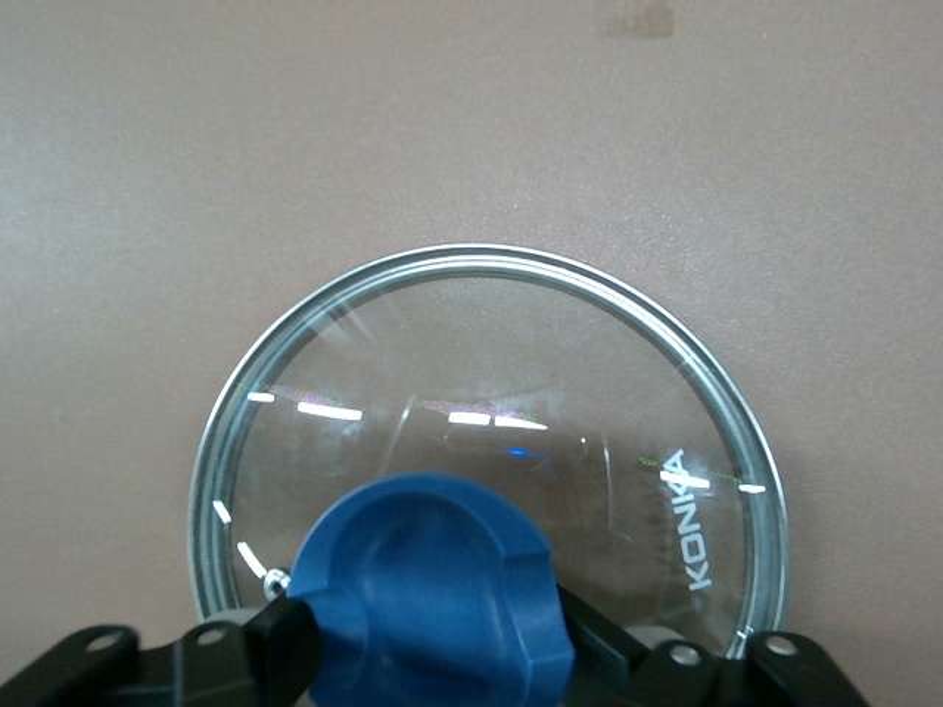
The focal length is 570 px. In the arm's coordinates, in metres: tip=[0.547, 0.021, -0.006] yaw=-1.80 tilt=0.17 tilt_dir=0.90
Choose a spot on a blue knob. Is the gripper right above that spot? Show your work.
Blue knob: pixel (425, 592)
Going straight down, the gripper lands at: (440, 575)
Error right in the picture ≈ 0.008 m, ignoring height (the point only appears left of the landing spot because of the viewpoint)
Error up in the picture ≈ 0.014 m, ignoring height (the point only appears below the landing spot because of the viewpoint)
Picture right, in the arm's axes = (cos(yaw), sin(yaw)) = (cos(-1.80), sin(-1.80)) = (-0.227, -0.974)
Picture up, in the arm's axes = (-sin(yaw), cos(yaw)) = (0.974, -0.227)
Move = error right * picture right + error up * picture up = 0.008 * (-0.227, -0.974) + 0.014 * (0.974, -0.227) = (0.012, -0.011) m
New position = tip + move = (0.547, 0.021) + (0.012, -0.011) = (0.559, 0.010) m
Length of the move = sqrt(0.012^2 + (-0.011)^2) = 0.016 m
Lined up (within 0.02 m)? 0.016 < 0.02, so yes
